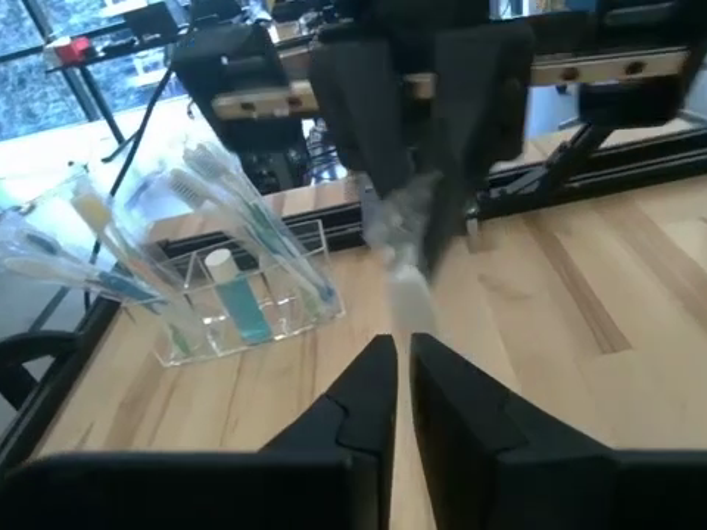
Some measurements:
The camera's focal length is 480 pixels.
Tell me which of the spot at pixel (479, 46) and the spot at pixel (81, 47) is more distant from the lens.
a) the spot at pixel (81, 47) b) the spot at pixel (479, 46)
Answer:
a) the spot at pixel (81, 47)
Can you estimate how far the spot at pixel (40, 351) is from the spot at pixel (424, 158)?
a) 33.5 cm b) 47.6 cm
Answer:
b) 47.6 cm
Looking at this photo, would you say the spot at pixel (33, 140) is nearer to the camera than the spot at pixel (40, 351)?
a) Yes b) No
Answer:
b) No
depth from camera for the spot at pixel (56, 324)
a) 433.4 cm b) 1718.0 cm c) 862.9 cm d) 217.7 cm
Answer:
d) 217.7 cm
